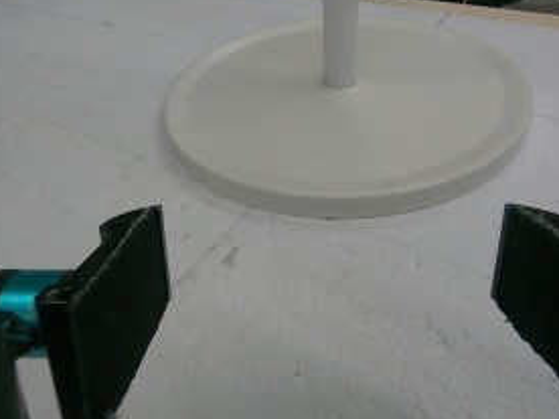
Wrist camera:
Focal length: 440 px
the point at <35, 189> camera range = 22.2 cm
viewer distance to the point at <347, 156> = 20.2 cm
nearest to cam (the point at <323, 75>|the point at <531, 19>) = The point at <323, 75>
estimated depth of the point at <365, 69> = 26.3 cm
distance from the point at <35, 189> to the point at <531, 19> = 35.4 cm
closest between the point at <537, 177> and the point at <19, 349> = The point at <19, 349>
measured distance the point at <19, 349> to the point at <347, 156> = 15.8 cm
